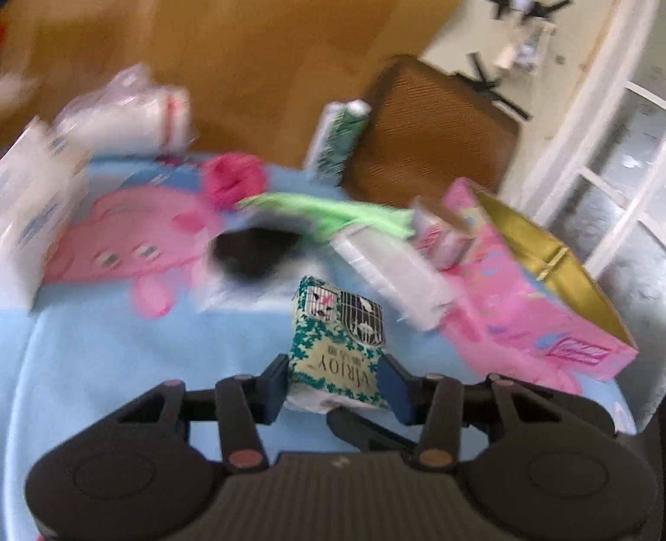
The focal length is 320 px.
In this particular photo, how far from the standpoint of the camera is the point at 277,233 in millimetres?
241

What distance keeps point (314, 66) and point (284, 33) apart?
7.1cm

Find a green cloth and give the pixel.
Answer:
(332, 210)

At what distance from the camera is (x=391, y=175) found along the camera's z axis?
1.781 feet

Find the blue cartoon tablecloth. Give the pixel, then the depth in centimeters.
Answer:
(116, 344), 15.1 centimeters

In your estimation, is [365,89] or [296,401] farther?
[365,89]

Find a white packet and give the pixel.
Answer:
[388, 271]

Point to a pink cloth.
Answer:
(232, 180)

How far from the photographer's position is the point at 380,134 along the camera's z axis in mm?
492

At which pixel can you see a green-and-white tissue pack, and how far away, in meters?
[339, 349], 0.156 meters

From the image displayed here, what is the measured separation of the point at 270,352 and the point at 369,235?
0.136 m

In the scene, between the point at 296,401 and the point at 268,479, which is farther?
the point at 296,401

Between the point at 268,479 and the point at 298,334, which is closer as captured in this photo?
the point at 268,479

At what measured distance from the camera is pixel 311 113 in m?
0.462

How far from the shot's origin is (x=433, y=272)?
0.283 m

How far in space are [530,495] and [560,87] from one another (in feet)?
2.664

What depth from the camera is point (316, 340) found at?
0.153 metres

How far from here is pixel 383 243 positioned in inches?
10.95

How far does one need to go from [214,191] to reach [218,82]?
9.26 inches

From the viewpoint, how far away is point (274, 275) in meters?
0.225

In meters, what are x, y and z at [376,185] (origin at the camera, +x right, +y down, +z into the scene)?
(0.075, -0.149, 0.545)

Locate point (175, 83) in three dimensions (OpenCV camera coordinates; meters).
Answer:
(-0.227, -0.271, 0.365)

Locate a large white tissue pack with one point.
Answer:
[26, 215]
